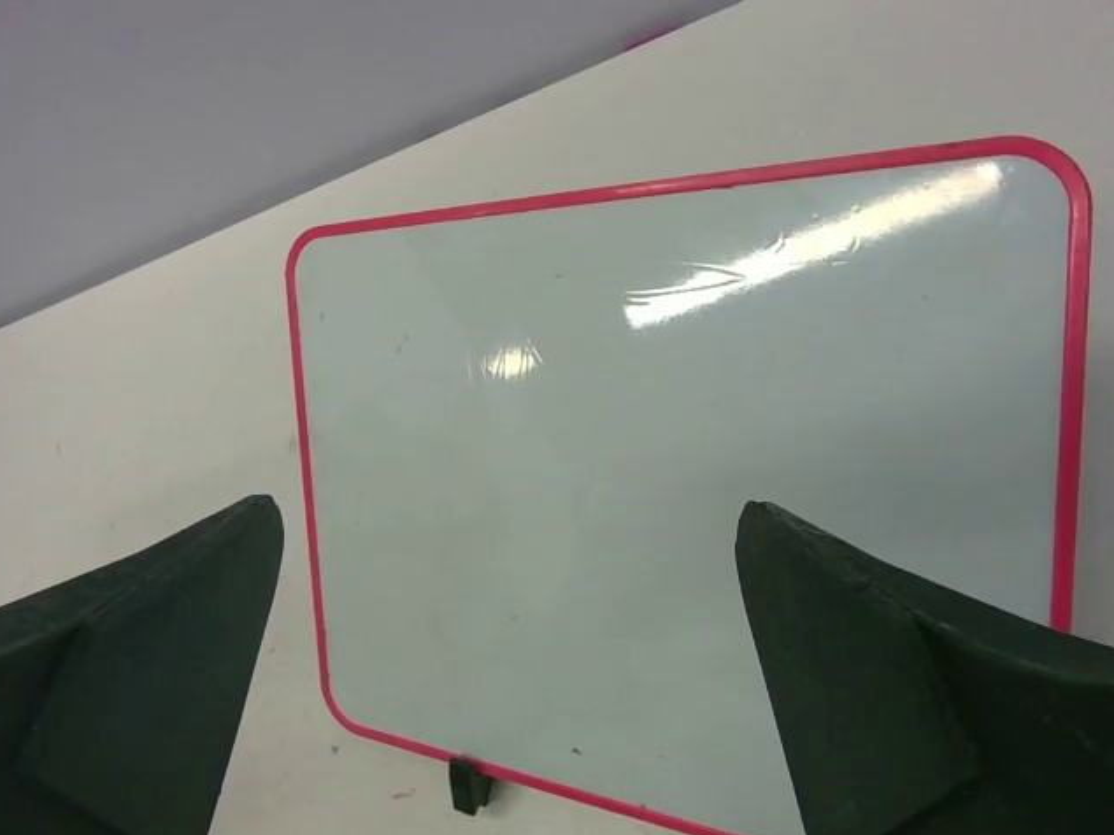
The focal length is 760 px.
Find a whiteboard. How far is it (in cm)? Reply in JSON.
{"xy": [607, 360], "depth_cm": 32.3}
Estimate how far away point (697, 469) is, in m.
0.311
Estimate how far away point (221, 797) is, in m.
0.480
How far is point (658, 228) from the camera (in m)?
0.304
